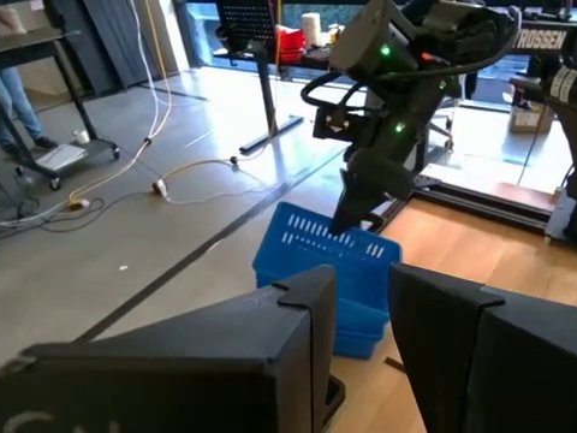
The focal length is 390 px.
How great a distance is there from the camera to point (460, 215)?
2.860 ft

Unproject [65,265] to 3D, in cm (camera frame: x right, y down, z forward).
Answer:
(-123.4, 27.2, 226.5)

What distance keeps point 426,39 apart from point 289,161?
8.775 ft

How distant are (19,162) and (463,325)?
12.182 ft

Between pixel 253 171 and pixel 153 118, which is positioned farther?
pixel 153 118

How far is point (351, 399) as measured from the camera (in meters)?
0.563

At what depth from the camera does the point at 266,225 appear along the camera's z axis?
7.798ft

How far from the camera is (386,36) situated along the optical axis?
364mm

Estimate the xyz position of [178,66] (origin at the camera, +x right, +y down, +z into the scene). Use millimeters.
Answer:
(-1318, -1810, 4837)

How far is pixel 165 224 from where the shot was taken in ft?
8.218

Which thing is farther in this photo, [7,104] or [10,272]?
[7,104]

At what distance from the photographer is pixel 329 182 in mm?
2704

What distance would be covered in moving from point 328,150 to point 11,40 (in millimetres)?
2319

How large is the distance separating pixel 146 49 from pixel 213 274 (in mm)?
3528

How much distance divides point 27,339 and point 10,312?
261 mm

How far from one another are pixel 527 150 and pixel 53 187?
3.388 metres

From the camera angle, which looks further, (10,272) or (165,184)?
(165,184)

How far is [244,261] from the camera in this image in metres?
2.129

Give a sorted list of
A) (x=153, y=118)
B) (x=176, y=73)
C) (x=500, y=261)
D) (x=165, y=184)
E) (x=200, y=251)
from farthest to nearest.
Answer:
(x=176, y=73) → (x=153, y=118) → (x=165, y=184) → (x=200, y=251) → (x=500, y=261)

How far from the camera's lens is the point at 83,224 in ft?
8.524

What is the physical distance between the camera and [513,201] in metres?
0.863

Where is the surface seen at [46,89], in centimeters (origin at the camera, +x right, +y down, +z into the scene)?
(-253.1, -133.2, 430.1)

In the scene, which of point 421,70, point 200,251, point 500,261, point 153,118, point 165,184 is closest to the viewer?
point 421,70
